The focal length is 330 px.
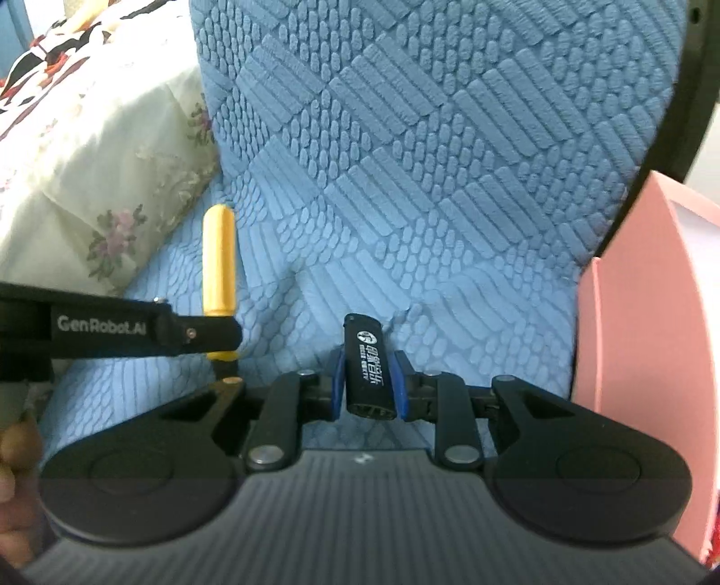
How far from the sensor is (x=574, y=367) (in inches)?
7.81

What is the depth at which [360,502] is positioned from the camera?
4.6 centimetres

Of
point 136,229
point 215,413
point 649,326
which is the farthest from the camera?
point 136,229

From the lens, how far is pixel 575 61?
4.17 inches

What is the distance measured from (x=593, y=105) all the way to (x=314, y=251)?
22.2cm

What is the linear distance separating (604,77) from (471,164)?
0.306ft

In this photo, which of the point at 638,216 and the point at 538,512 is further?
the point at 638,216

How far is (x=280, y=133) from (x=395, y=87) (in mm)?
95

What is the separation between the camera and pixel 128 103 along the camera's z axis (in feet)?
0.755

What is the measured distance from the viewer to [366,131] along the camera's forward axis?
0.616ft

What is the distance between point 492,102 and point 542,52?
4.0 cm

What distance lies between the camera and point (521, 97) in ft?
0.441

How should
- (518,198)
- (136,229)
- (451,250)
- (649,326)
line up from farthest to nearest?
(136,229), (451,250), (518,198), (649,326)

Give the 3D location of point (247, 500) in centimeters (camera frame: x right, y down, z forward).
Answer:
(-2.0, 3.4, 4.4)

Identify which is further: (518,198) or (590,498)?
(518,198)

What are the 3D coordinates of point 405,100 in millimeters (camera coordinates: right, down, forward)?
(21, -104, 164)

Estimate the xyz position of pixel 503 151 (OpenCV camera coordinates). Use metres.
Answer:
(0.074, -0.074, 0.160)

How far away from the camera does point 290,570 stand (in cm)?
3.2

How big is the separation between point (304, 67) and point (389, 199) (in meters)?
0.104

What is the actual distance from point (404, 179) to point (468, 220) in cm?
4.8

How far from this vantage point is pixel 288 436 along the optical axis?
0.064 metres

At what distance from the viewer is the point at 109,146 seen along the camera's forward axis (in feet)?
0.725

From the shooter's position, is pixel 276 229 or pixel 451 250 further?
pixel 276 229
